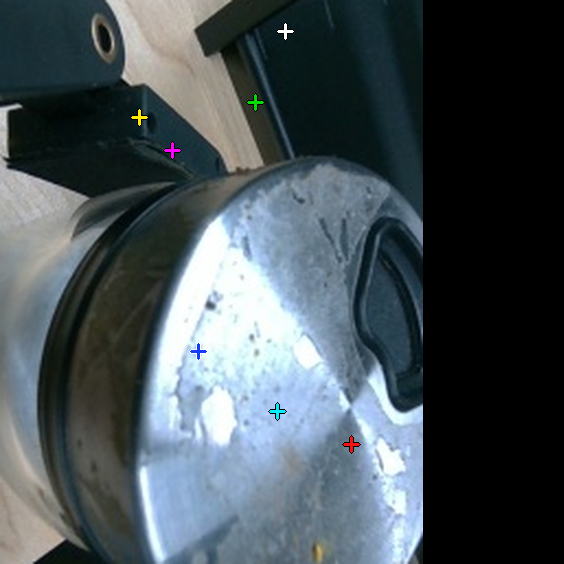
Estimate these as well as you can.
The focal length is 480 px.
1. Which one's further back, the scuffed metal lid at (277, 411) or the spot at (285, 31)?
spot at (285, 31)
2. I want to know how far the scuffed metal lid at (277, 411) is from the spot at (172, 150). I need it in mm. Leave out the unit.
47
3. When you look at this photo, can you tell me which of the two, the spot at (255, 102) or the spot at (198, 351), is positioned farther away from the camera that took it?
spot at (255, 102)
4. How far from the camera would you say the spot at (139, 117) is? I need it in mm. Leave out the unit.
73
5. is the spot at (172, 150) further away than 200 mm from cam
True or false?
False
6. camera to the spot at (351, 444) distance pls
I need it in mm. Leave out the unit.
68
